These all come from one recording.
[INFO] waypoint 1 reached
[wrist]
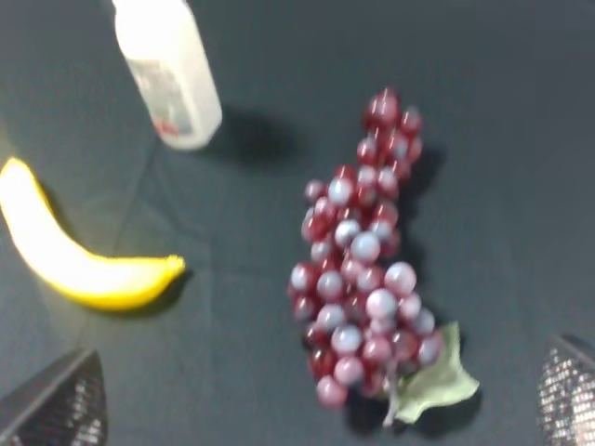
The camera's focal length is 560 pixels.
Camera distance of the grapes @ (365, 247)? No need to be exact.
14 inches
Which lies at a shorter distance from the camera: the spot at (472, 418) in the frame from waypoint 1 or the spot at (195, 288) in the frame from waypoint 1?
The spot at (472, 418) in the frame from waypoint 1
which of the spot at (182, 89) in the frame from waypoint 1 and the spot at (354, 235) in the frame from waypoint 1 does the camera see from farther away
The spot at (182, 89) in the frame from waypoint 1
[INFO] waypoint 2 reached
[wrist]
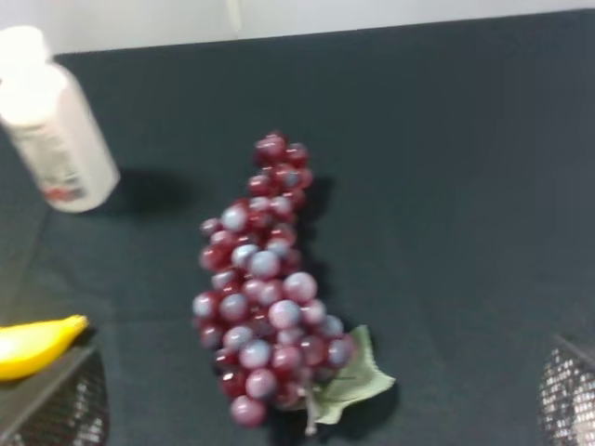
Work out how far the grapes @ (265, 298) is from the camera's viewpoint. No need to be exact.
14 inches
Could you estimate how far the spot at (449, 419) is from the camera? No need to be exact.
14 inches
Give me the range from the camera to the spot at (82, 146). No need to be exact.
18 inches
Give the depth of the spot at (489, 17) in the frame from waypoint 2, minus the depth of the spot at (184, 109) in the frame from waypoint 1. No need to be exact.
7 inches
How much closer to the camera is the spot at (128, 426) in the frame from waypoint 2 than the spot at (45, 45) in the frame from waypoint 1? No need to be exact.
8 inches
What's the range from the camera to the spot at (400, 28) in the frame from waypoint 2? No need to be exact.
25 inches
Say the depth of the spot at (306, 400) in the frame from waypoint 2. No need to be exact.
14 inches
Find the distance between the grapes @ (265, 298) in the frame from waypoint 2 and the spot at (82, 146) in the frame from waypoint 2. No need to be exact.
8 inches
